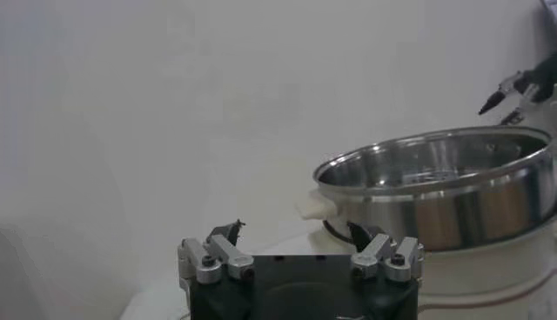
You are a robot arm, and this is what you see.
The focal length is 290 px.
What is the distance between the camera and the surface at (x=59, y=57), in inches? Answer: 22.7in.
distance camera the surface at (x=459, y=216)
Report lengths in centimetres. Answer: I'd say 27.5cm.
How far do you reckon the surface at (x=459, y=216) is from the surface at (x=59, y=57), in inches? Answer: Estimated: 29.1in.
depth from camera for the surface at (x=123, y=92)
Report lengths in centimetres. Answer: The surface at (x=123, y=92) sits about 61.1cm away.
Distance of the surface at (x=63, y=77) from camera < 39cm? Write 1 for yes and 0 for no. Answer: 0
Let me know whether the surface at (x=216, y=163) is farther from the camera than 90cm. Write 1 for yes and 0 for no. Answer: 0
